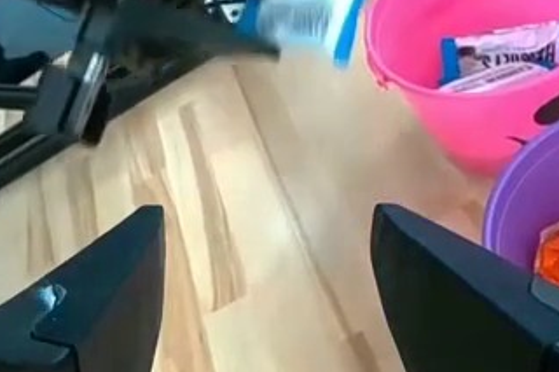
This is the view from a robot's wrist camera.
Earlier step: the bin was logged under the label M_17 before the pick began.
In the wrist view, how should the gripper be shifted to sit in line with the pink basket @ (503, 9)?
18.8 centimeters right; 0.0 centimeters up.

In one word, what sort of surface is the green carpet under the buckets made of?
Wood

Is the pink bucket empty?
No, there are packets inside.

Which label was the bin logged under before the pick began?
The bin was logged under the label M_17.

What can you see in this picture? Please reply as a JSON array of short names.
["pink bucket", "purple bucket", "blue-and-white candy packets", "orange item", "black gripper fingers", "black mechanical equipment", "wooden floor"]

